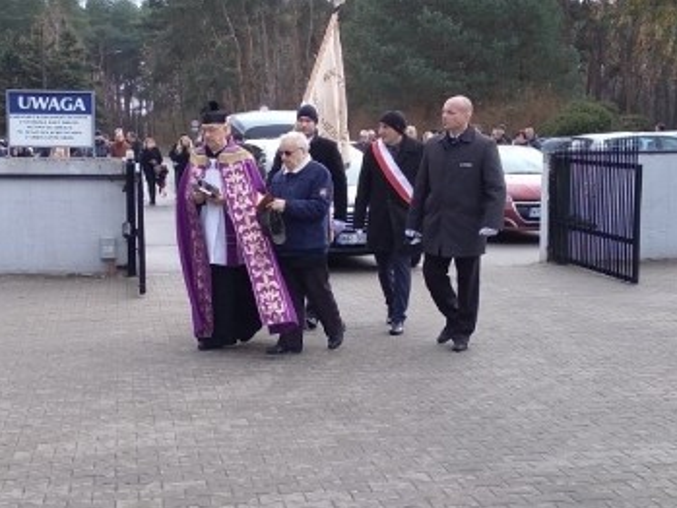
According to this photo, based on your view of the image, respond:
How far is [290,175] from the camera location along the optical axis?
36.5 feet

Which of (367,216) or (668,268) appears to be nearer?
(367,216)

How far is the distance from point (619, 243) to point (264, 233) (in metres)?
6.27

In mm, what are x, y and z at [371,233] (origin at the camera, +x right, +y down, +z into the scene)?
(270, -169, 12428)

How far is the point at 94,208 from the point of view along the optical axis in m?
17.1

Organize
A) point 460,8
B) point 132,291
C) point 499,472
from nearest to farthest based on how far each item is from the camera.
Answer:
point 499,472
point 132,291
point 460,8

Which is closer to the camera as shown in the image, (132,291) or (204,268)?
(204,268)

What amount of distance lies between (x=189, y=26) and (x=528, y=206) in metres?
55.5

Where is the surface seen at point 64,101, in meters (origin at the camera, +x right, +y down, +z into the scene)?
(-3.27, -1.82, 17.61)

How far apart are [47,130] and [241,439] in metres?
10.2

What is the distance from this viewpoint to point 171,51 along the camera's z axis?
7773 centimetres

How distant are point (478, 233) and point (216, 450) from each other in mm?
3741

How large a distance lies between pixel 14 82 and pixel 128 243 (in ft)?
158

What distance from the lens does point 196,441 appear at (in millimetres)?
8178

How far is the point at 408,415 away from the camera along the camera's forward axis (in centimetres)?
880

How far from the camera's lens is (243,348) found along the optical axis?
1155 centimetres

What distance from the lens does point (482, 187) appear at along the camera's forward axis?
1111 cm

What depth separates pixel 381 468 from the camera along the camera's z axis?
24.6 ft

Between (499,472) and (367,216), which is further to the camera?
(367,216)

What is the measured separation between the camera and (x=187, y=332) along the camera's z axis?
41.0 feet

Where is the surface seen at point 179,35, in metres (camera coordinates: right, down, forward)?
(-8.17, -11.20, 76.03)

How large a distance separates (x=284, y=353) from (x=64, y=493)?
4.28m

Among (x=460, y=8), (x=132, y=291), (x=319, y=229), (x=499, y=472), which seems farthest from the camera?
(x=460, y=8)
